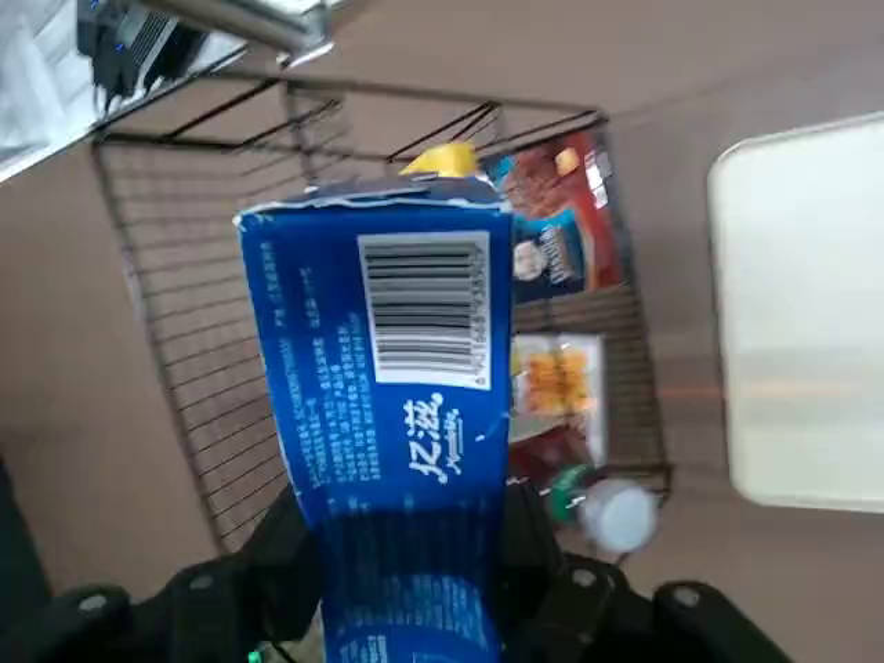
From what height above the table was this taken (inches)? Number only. 24.2
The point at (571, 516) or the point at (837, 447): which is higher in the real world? point at (571, 516)
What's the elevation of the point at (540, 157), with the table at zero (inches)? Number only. 2.5
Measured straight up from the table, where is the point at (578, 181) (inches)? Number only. 2.5
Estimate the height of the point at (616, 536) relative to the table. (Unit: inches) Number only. 13.0
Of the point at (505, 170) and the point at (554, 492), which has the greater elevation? point at (554, 492)
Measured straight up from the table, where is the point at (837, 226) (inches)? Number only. 0.0
